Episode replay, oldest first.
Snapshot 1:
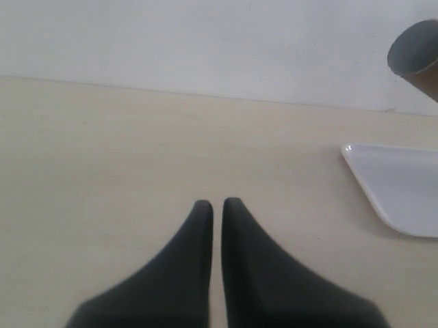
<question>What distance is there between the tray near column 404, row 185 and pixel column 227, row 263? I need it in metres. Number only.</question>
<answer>0.448</answer>
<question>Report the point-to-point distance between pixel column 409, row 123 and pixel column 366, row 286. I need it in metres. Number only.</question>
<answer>0.440</answer>
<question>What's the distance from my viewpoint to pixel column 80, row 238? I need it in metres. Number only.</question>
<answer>0.343</answer>
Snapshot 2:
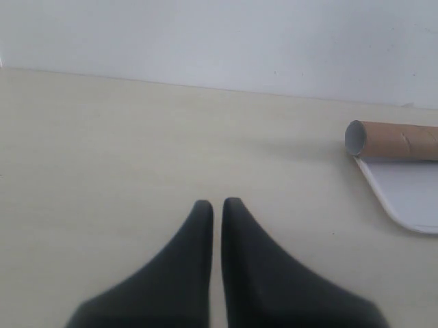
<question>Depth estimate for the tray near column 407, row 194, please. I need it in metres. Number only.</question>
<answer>0.433</answer>
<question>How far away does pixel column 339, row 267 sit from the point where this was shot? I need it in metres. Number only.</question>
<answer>0.329</answer>
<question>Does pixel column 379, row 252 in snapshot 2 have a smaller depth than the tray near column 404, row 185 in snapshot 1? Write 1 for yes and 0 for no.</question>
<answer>1</answer>
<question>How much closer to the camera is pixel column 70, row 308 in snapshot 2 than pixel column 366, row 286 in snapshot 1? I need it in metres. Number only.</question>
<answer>0.050</answer>
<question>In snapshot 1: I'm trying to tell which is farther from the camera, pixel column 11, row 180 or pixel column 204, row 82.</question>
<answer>pixel column 204, row 82</answer>
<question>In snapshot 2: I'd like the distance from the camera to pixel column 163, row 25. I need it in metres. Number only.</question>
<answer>0.613</answer>
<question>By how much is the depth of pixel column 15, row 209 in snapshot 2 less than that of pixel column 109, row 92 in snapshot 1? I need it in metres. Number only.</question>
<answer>0.291</answer>
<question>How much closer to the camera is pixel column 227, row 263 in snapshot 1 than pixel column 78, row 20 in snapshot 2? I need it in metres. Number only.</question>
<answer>0.513</answer>
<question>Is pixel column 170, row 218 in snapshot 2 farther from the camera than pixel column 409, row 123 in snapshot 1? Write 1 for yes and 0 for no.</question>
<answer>0</answer>
